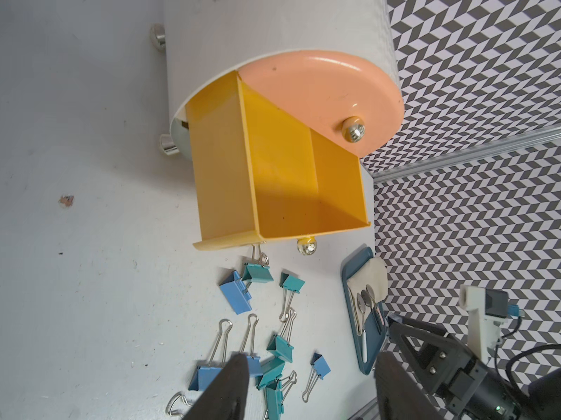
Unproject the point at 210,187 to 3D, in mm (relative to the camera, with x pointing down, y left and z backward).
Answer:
(-16, 56, -200)

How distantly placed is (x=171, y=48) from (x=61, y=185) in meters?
0.15

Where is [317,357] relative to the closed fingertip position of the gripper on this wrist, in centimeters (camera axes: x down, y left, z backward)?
(23.5, -7.0, -38.3)

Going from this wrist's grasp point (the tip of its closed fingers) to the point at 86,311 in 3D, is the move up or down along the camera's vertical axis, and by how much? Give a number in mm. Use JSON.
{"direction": "down", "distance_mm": 32}

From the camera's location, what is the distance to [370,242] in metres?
0.80

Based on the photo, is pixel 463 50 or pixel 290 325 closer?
pixel 290 325

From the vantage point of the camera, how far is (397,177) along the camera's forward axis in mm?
888

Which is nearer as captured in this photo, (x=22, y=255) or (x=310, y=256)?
(x=22, y=255)

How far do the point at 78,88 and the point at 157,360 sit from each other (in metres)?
0.27

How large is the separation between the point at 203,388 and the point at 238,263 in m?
0.15

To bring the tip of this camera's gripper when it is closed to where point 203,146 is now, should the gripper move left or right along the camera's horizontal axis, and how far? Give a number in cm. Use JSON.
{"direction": "left", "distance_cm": 7.0}

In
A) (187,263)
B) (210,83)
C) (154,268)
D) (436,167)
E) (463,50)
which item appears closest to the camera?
(210,83)

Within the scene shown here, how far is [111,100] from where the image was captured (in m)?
0.27

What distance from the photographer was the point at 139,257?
0.876 feet

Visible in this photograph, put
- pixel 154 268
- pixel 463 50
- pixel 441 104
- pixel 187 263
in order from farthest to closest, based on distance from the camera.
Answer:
pixel 441 104, pixel 463 50, pixel 187 263, pixel 154 268

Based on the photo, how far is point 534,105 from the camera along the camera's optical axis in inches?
22.56

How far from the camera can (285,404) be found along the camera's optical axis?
391 millimetres

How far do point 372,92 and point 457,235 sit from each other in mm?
751

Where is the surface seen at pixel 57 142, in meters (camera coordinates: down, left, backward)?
(-0.056, 0.200, -0.235)

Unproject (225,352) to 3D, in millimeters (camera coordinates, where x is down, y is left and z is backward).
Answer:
(184, 74, -318)

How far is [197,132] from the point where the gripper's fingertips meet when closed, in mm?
184

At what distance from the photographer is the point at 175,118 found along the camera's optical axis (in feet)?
0.72

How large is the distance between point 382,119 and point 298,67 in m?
0.12

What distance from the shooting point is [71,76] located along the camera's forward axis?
0.825 feet

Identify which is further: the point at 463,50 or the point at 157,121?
the point at 463,50

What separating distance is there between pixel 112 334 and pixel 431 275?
0.85 meters

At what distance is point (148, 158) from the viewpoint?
0.957ft
